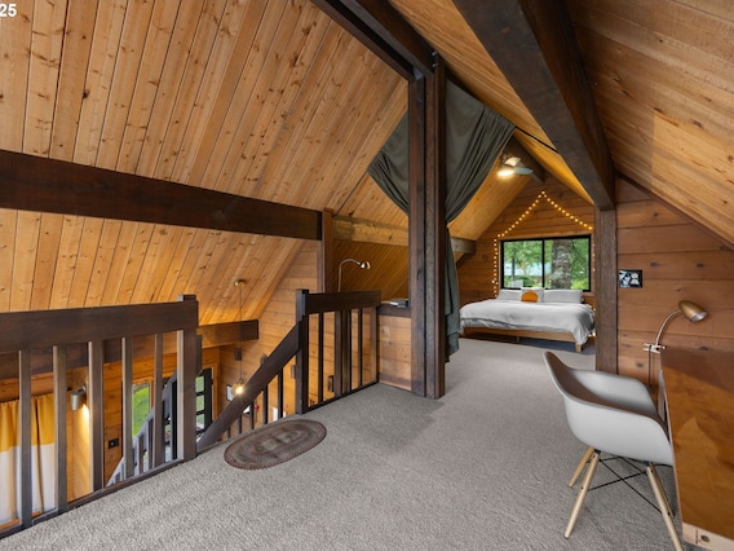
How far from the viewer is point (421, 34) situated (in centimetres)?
262

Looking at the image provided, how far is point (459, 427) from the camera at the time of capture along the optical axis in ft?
8.08

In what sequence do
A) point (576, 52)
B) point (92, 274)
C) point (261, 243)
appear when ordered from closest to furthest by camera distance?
1. point (576, 52)
2. point (92, 274)
3. point (261, 243)

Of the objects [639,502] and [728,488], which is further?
[639,502]

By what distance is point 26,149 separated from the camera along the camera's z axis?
7.16 feet

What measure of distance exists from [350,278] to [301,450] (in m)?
2.98

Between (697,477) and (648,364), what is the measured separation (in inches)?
81.3

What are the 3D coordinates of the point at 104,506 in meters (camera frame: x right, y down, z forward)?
(-1.18, 1.04, 1.61)

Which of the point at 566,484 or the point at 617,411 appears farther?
the point at 566,484

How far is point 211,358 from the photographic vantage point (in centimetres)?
574

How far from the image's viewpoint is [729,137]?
1.06 m

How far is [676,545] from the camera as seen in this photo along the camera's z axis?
1.27m

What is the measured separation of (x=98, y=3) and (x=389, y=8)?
5.38ft

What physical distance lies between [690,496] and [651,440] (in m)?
0.63

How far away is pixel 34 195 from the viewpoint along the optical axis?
2215 mm

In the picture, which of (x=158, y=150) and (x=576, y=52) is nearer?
(x=576, y=52)

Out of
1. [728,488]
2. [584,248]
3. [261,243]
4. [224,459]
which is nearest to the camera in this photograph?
[728,488]

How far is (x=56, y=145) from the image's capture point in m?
2.25

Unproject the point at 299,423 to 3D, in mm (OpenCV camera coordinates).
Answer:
(-474, 1038, 2496)

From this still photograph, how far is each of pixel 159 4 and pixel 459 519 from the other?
305 cm

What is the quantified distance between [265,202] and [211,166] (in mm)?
662

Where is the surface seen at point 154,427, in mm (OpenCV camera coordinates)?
(-1190, 852, 2004)

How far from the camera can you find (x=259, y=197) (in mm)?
3430
